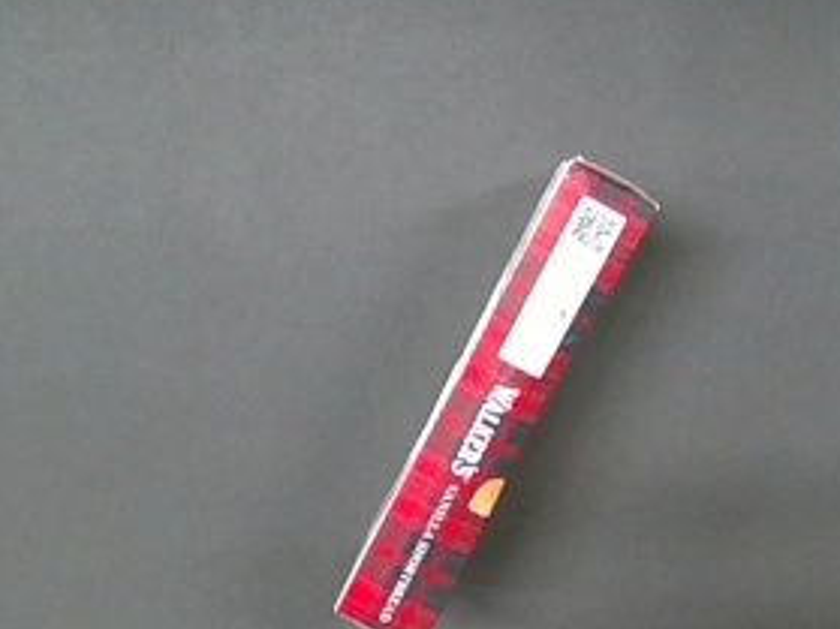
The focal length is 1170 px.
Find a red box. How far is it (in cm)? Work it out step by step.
Location: (588, 227)
Edge pixels: (450, 380), (533, 423)
Size in pixels = sqrt((533 - 450)^2 + (423 - 380)^2) = 93 px
Physical size: about 3.9 cm
Depth = focal length * physical size / size in pixels = 1170 * 3.9 / 93 = 49.1 cm
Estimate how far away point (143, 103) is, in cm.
53.9
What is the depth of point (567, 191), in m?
0.468
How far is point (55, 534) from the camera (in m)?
0.570
